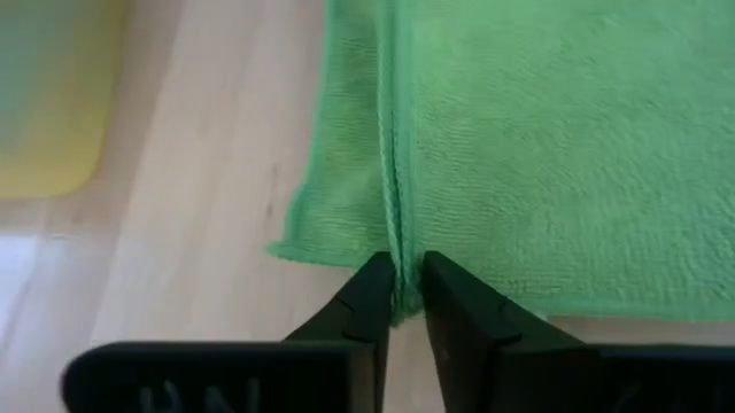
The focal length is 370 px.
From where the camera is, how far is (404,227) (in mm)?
114

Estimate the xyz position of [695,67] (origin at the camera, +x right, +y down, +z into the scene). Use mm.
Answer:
(101, -44, 114)

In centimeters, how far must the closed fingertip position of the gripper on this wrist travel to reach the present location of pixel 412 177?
3.2

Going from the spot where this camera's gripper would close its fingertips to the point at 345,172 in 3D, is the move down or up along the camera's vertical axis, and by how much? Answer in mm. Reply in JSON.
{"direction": "up", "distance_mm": 32}

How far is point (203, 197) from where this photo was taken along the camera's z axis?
159 millimetres

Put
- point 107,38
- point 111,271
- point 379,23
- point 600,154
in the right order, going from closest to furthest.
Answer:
point 600,154
point 379,23
point 111,271
point 107,38

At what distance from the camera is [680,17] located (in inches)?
4.75

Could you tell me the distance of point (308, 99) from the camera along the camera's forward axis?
158 mm

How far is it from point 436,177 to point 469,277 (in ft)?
0.143

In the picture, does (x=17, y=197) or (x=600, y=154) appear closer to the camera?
(x=600, y=154)

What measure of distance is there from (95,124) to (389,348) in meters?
0.173

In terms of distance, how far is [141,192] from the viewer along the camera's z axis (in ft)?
0.554

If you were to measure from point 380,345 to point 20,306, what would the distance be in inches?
7.56

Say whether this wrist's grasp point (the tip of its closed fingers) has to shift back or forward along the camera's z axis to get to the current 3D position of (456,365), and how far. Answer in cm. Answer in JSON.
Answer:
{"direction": "back", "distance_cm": 3.4}

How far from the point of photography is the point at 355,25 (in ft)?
0.475

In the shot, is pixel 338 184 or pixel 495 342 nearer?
pixel 495 342

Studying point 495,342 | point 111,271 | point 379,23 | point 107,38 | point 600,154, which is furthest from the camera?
point 107,38

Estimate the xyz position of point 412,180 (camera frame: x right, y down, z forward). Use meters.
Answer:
(0.014, -0.010, 0.121)

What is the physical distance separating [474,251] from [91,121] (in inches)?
7.31

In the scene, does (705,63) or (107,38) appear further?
(107,38)

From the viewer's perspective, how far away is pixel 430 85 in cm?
12.9

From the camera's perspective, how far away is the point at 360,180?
0.129 metres

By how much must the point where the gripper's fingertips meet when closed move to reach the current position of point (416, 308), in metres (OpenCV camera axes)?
(0.003, 0.008, -0.006)

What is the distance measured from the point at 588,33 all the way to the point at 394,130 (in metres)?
0.073

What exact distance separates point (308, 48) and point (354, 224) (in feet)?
0.292

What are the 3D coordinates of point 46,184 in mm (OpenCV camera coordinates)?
(-153, -12, 173)

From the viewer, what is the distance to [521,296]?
0.356 ft
